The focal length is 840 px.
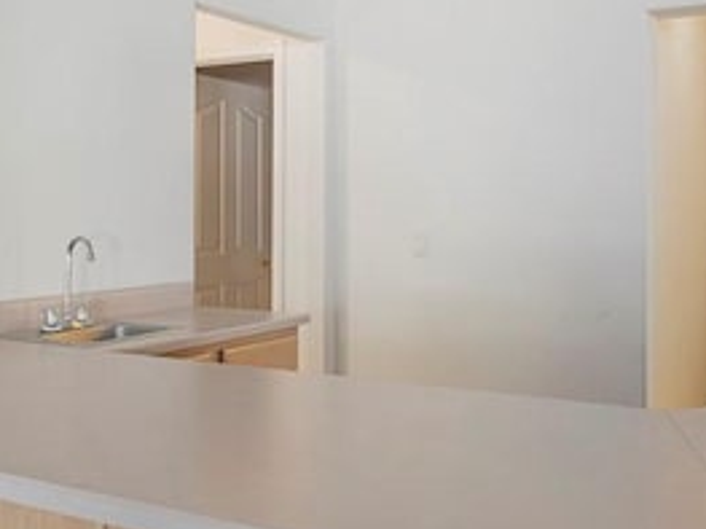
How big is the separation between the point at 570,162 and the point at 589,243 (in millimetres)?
345

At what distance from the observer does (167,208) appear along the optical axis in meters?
3.17

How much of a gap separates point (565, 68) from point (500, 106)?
0.33 meters

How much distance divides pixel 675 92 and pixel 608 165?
2.13 feet

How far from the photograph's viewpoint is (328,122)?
4.04m

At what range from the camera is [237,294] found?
4743mm

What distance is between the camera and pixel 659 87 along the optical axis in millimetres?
3281

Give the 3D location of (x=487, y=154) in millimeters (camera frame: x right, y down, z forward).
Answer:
(593, -484, 3622)

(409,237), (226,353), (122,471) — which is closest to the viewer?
(122,471)

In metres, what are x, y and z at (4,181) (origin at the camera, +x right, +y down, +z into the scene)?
(-1.00, -0.25, 2.61)

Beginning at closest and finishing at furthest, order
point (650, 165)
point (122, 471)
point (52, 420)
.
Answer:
point (122, 471) → point (52, 420) → point (650, 165)

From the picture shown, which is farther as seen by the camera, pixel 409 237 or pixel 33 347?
pixel 409 237

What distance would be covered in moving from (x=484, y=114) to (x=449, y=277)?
2.43ft

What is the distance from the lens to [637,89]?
3.23 metres

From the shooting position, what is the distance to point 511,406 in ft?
4.74

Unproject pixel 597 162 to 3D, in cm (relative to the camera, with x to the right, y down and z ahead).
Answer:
(101, -42, 334)

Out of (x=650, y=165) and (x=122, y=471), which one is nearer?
(x=122, y=471)

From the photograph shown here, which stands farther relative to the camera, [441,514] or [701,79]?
[701,79]

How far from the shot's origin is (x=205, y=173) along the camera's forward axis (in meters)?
4.58

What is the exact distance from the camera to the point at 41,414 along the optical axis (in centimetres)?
153

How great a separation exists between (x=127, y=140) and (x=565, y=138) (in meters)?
1.70

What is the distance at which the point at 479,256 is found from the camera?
365 centimetres

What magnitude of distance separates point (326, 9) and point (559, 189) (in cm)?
142
